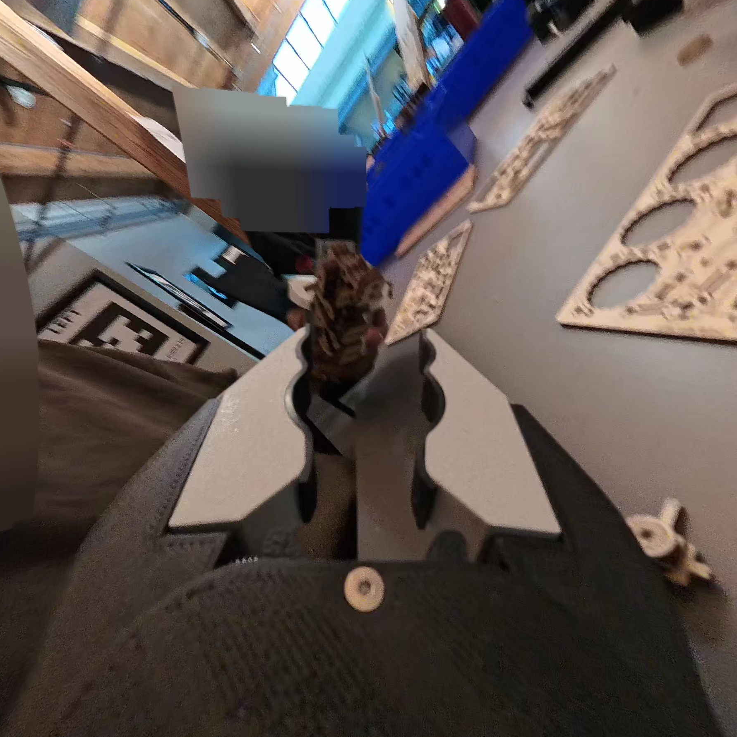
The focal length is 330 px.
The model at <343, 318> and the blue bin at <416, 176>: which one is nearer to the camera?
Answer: The model.
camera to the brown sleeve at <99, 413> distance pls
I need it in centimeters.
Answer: About 28.6 cm.
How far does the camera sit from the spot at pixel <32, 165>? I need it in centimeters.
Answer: About 300.9 cm.
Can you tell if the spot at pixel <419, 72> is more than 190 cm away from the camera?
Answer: No.
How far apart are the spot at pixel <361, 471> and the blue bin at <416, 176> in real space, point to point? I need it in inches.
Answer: About 19.8 in.
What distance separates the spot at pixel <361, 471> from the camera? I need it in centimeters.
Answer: About 28.9 cm.
